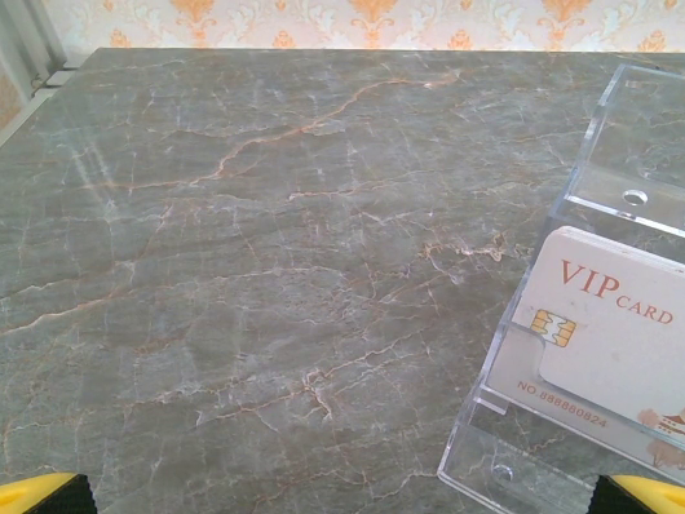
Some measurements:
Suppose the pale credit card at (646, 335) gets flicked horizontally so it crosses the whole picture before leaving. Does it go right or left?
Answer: left
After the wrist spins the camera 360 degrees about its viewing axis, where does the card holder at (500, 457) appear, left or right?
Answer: right
